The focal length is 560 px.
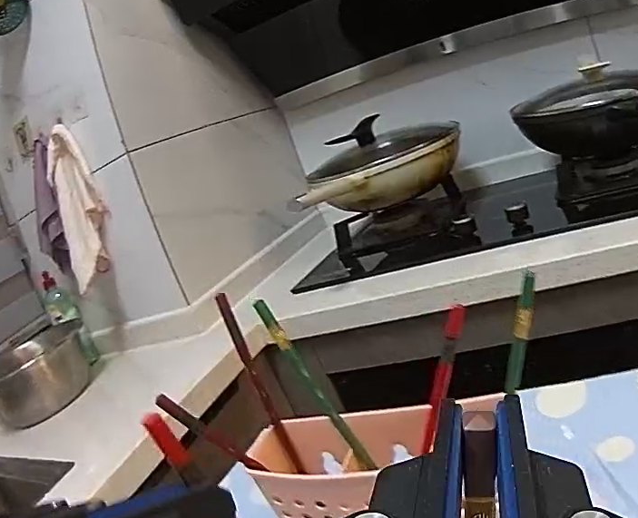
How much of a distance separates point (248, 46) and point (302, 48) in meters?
0.132

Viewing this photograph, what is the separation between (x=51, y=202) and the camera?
103.3cm

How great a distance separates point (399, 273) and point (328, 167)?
298 mm

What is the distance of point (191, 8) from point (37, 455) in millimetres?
887

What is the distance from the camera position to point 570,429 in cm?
46.3

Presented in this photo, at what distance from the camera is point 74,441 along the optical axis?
793 mm

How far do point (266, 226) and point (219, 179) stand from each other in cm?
17.6

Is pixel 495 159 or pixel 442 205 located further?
pixel 495 159

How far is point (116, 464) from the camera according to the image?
2.164 ft

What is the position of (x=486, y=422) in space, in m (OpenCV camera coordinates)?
(0.033, 0.033, 0.107)

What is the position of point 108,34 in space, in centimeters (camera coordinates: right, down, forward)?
(-42.3, -41.3, 95.8)

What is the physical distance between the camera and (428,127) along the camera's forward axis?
1.059 meters

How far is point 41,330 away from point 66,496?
693 millimetres

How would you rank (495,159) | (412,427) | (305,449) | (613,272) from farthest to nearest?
(495,159) → (613,272) → (305,449) → (412,427)

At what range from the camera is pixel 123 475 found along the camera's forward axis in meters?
0.651

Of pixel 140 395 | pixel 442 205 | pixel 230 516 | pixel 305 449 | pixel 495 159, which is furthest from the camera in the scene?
pixel 495 159

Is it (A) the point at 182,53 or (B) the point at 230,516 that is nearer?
(B) the point at 230,516

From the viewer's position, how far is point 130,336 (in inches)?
44.41

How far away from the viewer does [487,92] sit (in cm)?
122.0

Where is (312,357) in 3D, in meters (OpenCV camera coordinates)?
(-0.014, 0.166, 0.954)

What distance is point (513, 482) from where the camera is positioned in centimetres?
8.6

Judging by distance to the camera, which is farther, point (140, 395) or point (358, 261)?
point (358, 261)

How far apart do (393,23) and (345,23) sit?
108 millimetres
